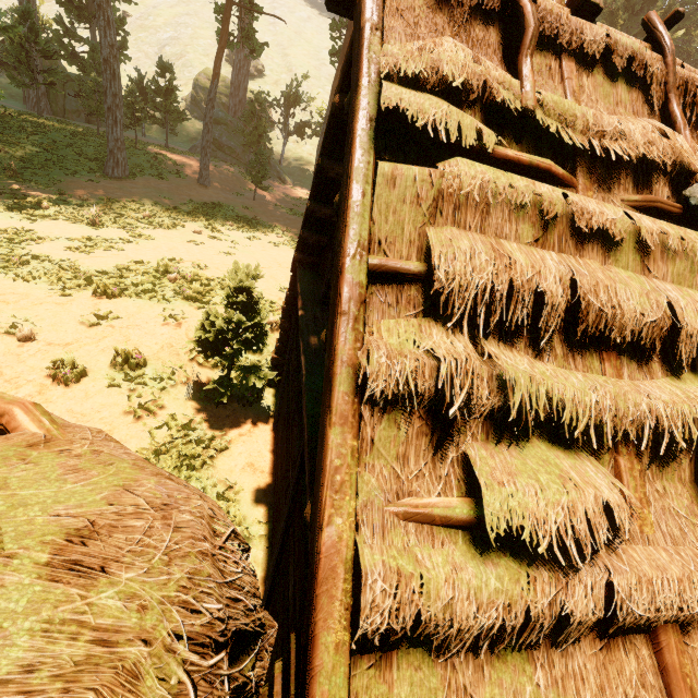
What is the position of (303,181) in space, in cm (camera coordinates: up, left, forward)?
(1911, 517, 3984)

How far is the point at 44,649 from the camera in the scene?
2.95 ft

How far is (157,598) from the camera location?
115 centimetres

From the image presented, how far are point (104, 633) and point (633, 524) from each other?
2.88 metres

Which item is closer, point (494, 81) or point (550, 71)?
point (494, 81)

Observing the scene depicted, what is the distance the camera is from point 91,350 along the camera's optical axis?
27.0 feet

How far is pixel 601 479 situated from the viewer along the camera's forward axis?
219 centimetres

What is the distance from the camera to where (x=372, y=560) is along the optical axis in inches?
66.6

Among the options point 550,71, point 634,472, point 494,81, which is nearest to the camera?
point 634,472

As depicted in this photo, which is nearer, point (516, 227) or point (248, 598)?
point (248, 598)

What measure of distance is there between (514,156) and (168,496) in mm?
3382

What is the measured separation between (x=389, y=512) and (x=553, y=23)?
466 centimetres

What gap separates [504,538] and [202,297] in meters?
11.0

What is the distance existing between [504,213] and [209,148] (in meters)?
26.9

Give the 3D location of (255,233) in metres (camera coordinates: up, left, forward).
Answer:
(7.21, 5.84, 21.88)

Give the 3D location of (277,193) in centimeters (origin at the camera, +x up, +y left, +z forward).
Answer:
(1399, 643, 3142)

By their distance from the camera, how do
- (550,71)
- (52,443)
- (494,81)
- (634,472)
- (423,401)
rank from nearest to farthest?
(52,443) < (423,401) < (634,472) < (494,81) < (550,71)

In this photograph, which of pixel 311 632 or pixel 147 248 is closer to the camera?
pixel 311 632

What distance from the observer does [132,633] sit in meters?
1.04

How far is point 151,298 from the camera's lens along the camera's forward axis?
33.8 ft

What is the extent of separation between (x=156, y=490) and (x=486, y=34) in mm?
4560

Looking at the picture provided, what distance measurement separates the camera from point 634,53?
3.65 metres

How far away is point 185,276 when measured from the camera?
11938 millimetres
